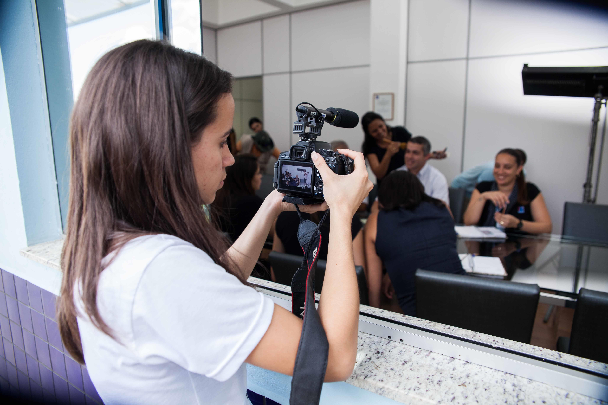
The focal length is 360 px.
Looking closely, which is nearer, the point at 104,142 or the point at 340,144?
the point at 104,142

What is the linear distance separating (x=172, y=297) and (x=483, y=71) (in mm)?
3830

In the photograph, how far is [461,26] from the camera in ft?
11.6

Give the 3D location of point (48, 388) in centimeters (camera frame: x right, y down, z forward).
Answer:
(-110, 80, 157)

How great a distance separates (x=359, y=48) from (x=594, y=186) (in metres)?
2.69

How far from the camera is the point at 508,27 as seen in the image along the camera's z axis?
3.32 meters

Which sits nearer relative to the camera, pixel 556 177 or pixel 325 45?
pixel 556 177

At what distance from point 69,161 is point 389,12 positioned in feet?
12.5

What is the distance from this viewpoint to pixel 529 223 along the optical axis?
2305mm

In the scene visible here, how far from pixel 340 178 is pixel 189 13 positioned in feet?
2.92

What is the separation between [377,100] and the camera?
395cm

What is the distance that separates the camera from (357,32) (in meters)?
4.15

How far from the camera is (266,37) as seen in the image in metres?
4.77

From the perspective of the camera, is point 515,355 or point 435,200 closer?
point 515,355

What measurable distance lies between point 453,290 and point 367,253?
1.95ft

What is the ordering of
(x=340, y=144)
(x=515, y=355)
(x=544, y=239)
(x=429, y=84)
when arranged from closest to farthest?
1. (x=515, y=355)
2. (x=340, y=144)
3. (x=544, y=239)
4. (x=429, y=84)

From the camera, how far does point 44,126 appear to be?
146 cm

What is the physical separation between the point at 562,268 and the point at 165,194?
1.97 meters

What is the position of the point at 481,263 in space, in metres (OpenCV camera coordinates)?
(0.87, 0.30, 1.79)

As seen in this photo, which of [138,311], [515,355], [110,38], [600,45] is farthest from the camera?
[600,45]

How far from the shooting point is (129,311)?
0.47 m

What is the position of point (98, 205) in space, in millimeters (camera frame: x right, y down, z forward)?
(-310, 4, 551)

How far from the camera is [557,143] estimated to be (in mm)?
3311
